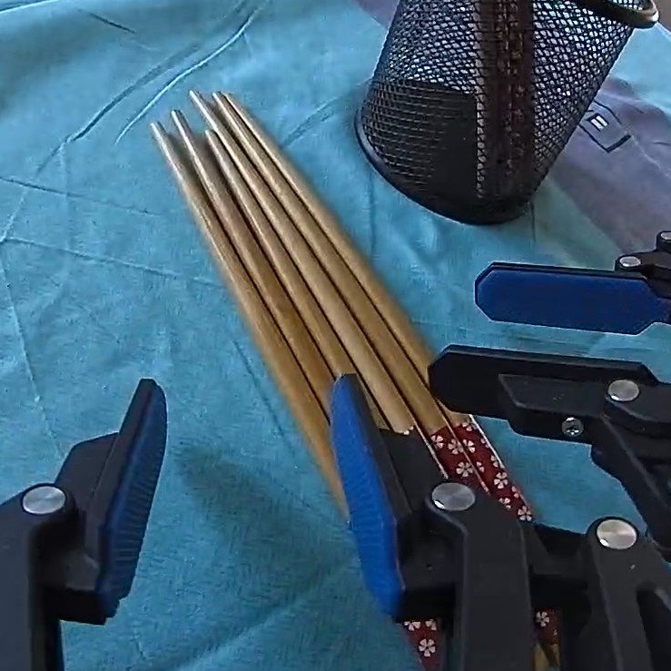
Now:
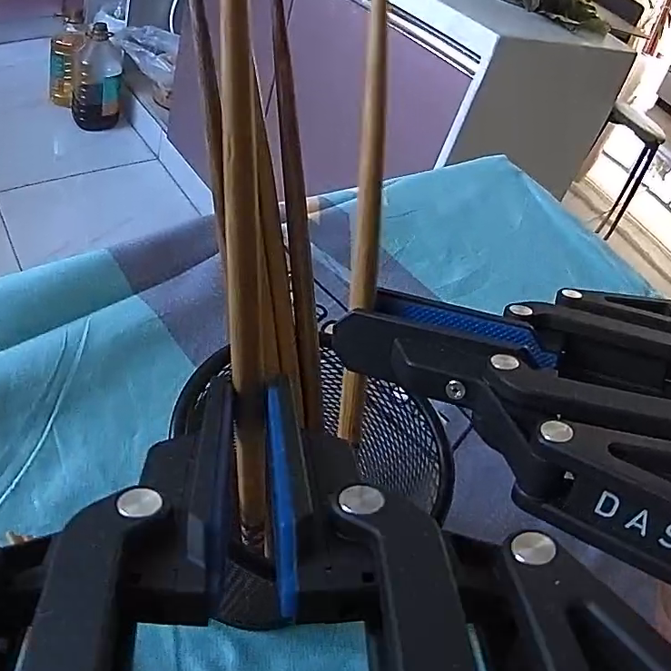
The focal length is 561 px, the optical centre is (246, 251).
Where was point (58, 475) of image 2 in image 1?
[247, 64]
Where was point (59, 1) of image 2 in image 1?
out of view
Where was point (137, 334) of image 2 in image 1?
out of view
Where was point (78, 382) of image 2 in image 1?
[268, 10]
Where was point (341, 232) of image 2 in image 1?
out of view
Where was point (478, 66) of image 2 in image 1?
out of view
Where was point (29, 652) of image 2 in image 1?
on the gripper
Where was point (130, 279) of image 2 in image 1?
out of view
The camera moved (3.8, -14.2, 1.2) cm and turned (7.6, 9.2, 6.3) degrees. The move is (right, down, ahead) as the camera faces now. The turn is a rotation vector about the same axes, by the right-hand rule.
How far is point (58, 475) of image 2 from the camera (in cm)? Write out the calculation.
In image 1: (247, 64)
Lens distortion: too large to triangulate
Estimated depth ≈ 21.9 cm
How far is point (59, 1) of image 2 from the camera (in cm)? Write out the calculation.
In image 1: out of view, so can't triangulate
Estimated depth ≈ 208.1 cm
